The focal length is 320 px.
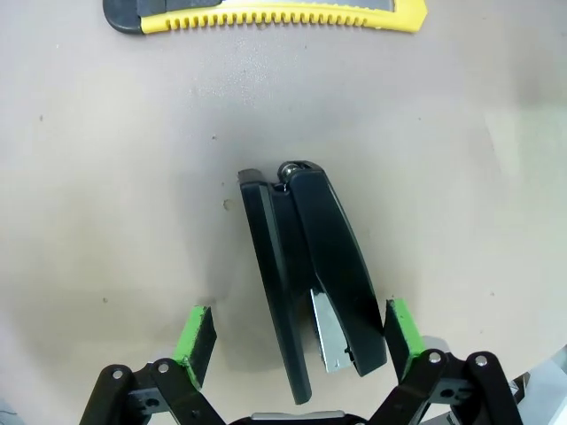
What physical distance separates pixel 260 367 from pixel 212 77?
0.527 ft

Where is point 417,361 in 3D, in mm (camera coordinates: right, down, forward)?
(44, 46, 92)

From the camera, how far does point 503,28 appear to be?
5.06 inches

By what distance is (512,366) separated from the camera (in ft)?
0.72

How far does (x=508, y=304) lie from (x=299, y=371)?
0.16m

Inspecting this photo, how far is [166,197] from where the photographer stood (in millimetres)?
142

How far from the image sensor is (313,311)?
5.69 inches

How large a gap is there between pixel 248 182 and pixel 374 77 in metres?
0.08

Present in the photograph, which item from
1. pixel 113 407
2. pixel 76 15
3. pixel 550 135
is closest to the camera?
pixel 113 407

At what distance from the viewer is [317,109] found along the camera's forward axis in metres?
0.14

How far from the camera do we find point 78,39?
0.367 feet

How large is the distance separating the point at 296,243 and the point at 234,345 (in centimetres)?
8.3

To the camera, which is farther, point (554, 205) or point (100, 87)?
point (554, 205)

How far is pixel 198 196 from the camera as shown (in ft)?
0.47

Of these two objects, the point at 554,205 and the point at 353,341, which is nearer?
the point at 353,341

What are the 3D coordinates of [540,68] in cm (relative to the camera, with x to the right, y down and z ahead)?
(16.2, -9.5, 13.7)

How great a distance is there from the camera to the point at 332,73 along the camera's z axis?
0.431ft

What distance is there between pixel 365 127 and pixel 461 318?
0.14 m

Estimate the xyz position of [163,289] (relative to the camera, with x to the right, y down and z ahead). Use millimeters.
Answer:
(-62, 36, 156)

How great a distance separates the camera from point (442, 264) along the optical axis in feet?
0.56

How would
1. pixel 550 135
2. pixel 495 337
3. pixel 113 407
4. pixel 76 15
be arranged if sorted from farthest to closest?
1. pixel 495 337
2. pixel 550 135
3. pixel 76 15
4. pixel 113 407

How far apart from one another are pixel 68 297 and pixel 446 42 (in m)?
0.25
